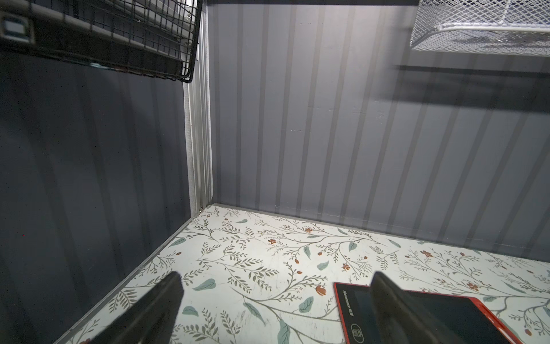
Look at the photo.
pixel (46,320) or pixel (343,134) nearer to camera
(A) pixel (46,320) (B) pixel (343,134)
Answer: A
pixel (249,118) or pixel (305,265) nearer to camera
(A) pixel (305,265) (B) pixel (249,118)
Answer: A
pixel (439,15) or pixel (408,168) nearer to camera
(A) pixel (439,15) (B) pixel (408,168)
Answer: A
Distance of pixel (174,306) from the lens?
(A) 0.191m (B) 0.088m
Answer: B
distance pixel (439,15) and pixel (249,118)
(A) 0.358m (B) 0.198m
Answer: A
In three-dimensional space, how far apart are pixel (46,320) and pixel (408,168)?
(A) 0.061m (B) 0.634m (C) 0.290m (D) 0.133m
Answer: B
